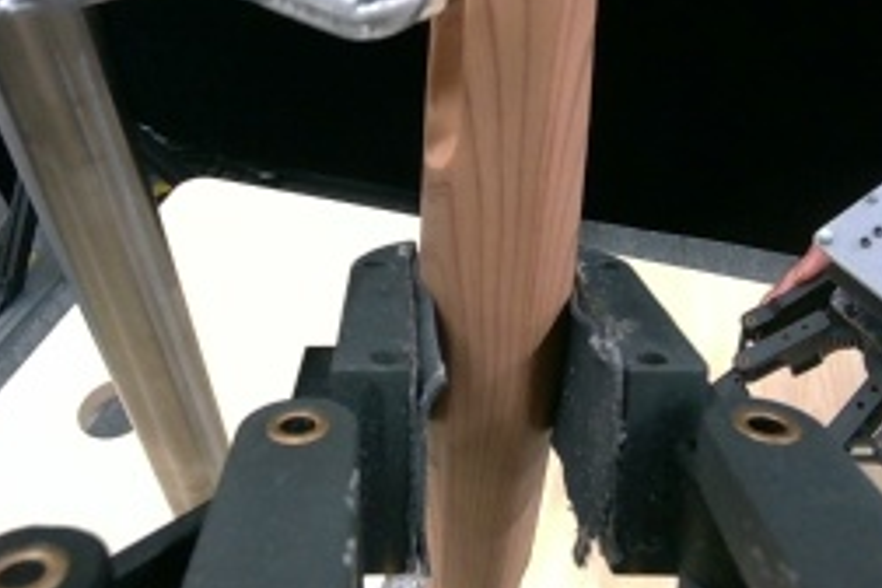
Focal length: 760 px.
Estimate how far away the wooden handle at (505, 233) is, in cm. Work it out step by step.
Real size ≈ 1.8 cm
Edge pixels: (420, 228), (574, 238)
Apparent size = √((574 − 420)² + (238 − 228)²) = 154 px
Depth = focal length × real size ÷ apparent size = 760 × 1.8 ÷ 154 = 8.9 cm
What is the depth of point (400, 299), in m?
0.093
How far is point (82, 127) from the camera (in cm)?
11.5
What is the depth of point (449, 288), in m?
0.092
